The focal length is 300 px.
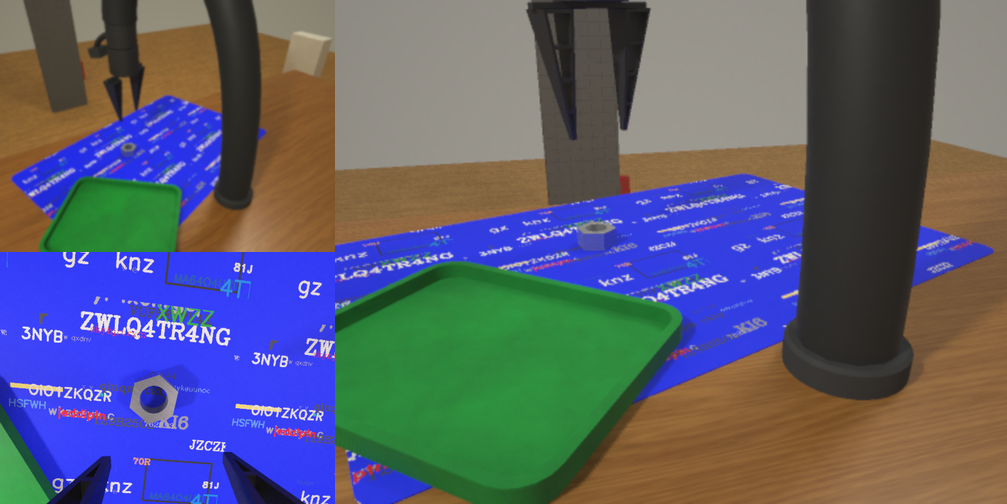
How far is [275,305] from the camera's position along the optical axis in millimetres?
273

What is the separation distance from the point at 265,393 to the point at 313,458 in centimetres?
8.7

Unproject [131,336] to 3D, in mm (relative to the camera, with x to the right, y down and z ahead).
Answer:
(-32, -38, 268)

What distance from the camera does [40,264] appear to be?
25.3 centimetres

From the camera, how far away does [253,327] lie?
0.901 ft

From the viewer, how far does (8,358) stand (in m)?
0.263

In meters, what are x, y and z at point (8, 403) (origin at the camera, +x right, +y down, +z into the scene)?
(-0.144, 0.024, 0.269)

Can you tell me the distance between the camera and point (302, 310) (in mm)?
276

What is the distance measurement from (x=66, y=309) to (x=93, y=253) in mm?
52

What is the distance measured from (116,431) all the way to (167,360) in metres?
0.082

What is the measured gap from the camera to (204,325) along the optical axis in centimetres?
27.1

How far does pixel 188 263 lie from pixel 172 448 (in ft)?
0.560

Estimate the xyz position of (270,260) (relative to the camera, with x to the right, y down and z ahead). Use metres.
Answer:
(0.091, -0.103, 0.267)

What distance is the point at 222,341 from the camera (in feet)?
0.901

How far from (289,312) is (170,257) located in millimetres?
118

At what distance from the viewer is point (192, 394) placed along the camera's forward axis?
0.280m

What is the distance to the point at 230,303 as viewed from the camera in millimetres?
270
